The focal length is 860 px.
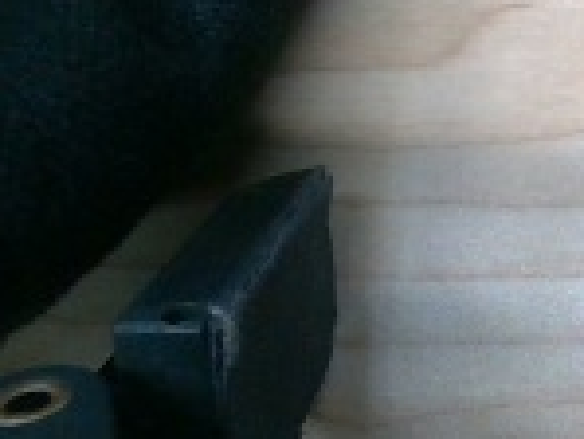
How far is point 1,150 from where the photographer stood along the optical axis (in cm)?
7.2

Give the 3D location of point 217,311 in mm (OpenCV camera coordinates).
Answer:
(-5, 7, 70)

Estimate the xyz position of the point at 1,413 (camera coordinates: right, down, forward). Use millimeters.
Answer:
(-20, 14, 70)

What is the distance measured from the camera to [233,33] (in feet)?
0.300

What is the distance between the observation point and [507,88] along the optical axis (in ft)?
0.415

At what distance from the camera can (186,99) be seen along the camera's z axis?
85mm

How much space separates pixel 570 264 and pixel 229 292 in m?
0.057

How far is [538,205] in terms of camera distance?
0.116 metres

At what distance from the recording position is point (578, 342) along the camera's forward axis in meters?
0.106

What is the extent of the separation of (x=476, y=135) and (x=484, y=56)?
1.5 cm

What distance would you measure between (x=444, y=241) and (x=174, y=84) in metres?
0.048

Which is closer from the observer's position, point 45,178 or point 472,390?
point 45,178

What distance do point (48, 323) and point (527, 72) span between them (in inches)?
2.95

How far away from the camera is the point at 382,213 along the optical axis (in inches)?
4.77

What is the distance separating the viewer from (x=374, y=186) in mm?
124

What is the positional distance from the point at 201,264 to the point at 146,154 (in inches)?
0.46

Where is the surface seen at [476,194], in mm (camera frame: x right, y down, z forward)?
(26, -4, 120)

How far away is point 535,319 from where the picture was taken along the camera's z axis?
0.109m
